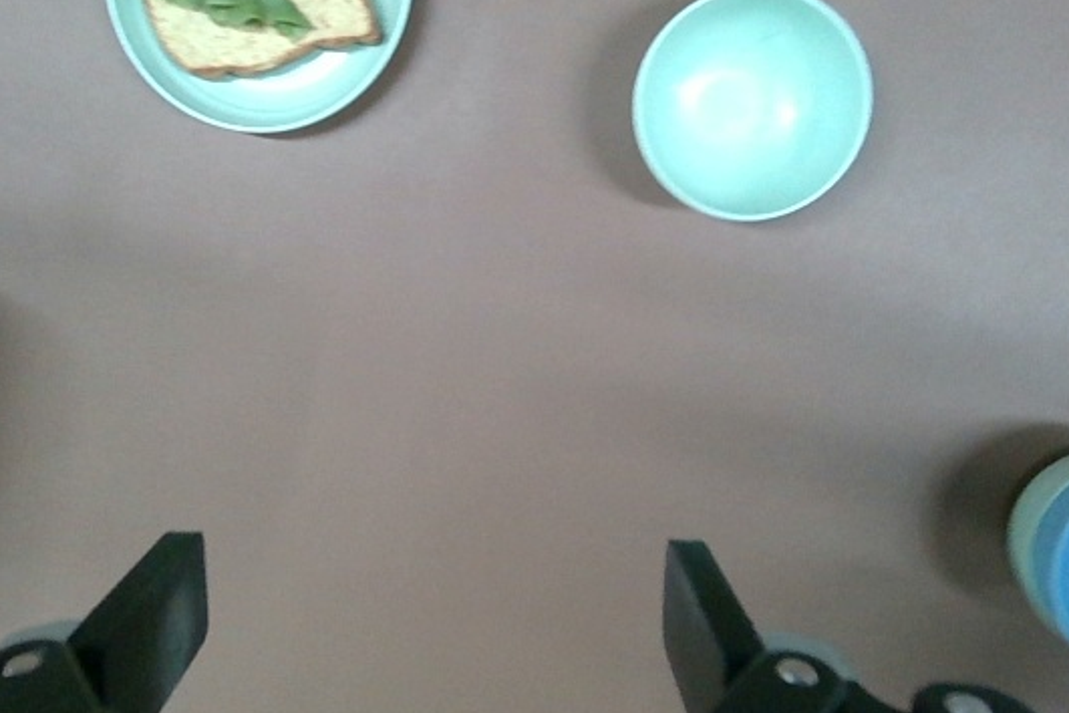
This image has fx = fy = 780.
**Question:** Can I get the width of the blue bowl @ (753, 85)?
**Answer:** About 14 cm

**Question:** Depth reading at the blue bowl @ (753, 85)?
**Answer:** About 49 cm

